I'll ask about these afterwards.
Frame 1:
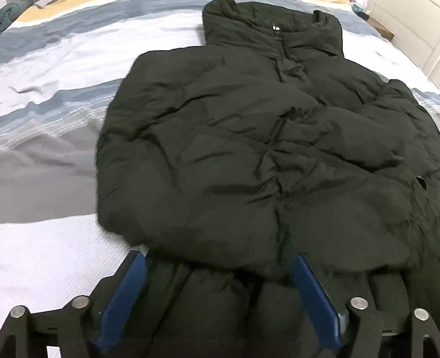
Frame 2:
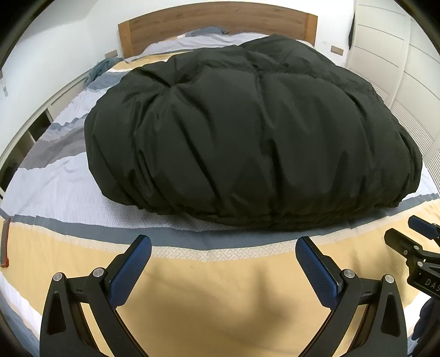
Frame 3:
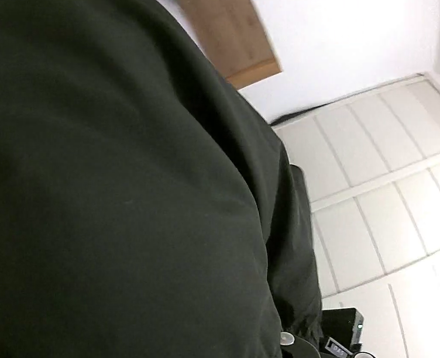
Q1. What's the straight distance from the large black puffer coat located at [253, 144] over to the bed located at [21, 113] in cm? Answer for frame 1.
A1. 41.7

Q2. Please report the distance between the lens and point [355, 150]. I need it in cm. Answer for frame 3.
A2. 158.8

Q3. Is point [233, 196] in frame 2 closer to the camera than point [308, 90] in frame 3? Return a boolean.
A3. True

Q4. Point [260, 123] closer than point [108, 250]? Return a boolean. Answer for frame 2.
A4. True

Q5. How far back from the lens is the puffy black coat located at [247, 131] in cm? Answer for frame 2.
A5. 12.5

